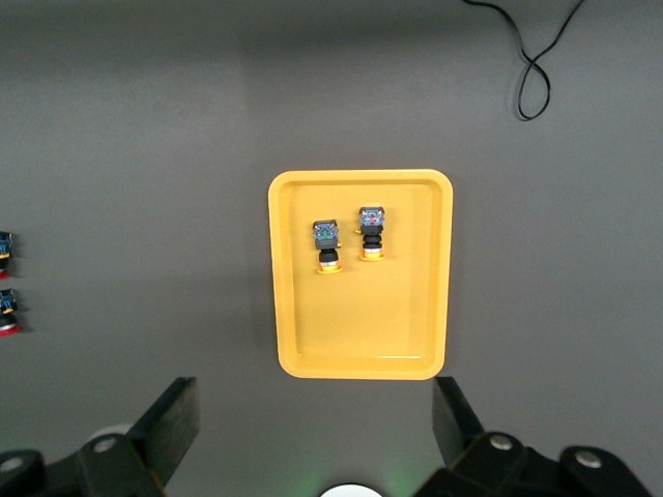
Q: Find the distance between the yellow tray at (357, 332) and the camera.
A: Around 660 millimetres.
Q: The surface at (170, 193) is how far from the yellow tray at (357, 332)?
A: Around 374 millimetres.
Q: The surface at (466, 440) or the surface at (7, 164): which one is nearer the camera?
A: The surface at (466, 440).
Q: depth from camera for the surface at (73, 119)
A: Around 610 millimetres.
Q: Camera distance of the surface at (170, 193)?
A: Around 627 millimetres.
